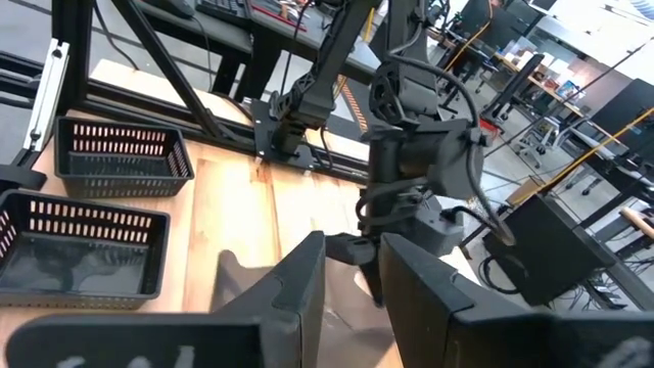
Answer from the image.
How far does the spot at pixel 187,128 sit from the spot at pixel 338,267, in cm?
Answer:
That's roughly 36.7 centimetres.
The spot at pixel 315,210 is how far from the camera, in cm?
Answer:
That's 62.6 centimetres.
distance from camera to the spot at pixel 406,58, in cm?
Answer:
I'd say 37.1 centimetres.
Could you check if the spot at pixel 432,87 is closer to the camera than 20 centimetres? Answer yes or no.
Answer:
no
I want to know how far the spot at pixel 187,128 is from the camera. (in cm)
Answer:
The depth is 60.0 centimetres.
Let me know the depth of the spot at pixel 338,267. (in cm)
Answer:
Roughly 54.6 centimetres.
